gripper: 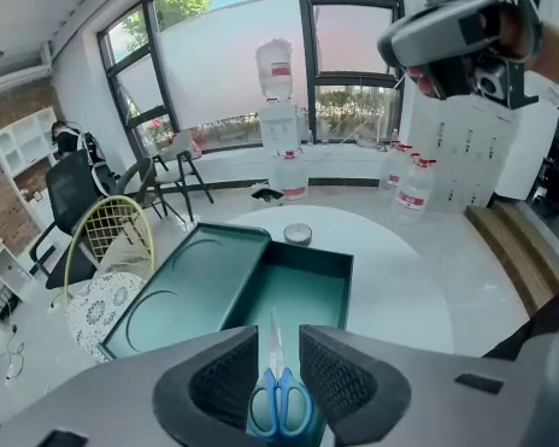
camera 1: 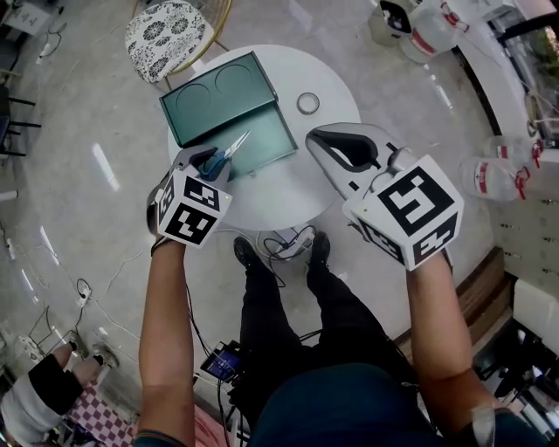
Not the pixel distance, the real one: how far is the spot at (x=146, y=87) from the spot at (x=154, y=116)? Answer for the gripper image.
Just about 0.47 m.
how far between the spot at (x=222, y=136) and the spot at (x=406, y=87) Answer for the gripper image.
It comes to 2.34 m.
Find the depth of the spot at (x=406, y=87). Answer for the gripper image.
I'd say 1.48 m.
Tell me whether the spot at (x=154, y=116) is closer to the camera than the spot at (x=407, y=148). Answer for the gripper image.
no
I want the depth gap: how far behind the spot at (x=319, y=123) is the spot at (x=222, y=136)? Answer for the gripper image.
0.34 m more distance.
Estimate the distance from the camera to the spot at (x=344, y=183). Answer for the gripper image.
Somewhere near 2.14 m.
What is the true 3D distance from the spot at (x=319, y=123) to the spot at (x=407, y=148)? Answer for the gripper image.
Just about 1.06 m.
